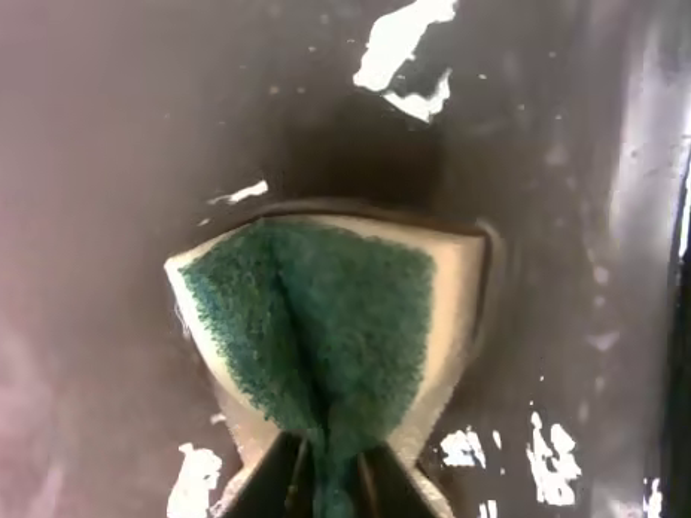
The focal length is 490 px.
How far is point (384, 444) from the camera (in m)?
0.080
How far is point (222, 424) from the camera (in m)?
0.106
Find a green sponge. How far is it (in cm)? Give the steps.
Pixel: (276, 311)
Endpoints: (256, 407), (430, 298)
Apparent size = sqrt((430 - 256)^2 + (407 - 298)^2) = 205 px
Actual size: about 3.8 cm
Distance from the camera = focal length * actual size / apparent size = 490 * 3.8 / 205 = 9.1 cm
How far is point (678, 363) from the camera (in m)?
0.094
